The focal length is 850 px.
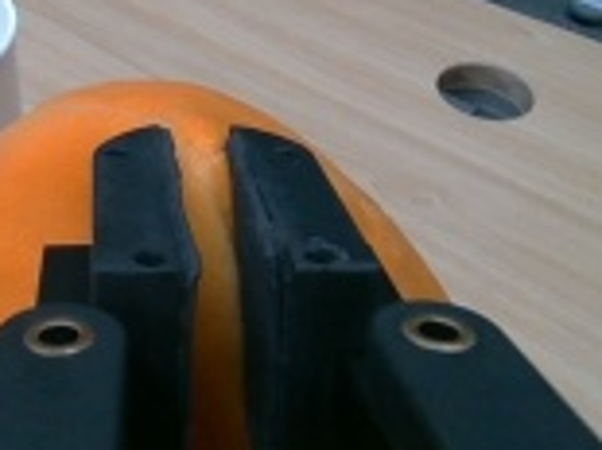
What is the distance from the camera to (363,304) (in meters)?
0.080

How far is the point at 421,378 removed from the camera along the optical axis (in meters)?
0.068

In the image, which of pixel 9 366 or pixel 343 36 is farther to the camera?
pixel 343 36

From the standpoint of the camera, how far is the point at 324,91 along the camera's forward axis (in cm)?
46.2

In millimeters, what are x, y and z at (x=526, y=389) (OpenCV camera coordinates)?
(16, 12, 68)

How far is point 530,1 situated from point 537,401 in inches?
73.34

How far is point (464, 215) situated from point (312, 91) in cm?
10.7

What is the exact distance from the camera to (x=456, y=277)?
1.260ft

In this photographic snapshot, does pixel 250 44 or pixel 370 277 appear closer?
pixel 370 277

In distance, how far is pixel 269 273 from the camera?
0.081 m

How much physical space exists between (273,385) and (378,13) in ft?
1.526

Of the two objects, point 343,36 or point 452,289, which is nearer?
point 452,289

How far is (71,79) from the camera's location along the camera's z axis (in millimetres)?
446

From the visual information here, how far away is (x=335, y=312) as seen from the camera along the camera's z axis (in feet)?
0.260

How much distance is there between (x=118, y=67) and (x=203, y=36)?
0.058 m

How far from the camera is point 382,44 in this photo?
0.498m

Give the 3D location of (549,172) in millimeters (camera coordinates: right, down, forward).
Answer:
(116, -27, 437)
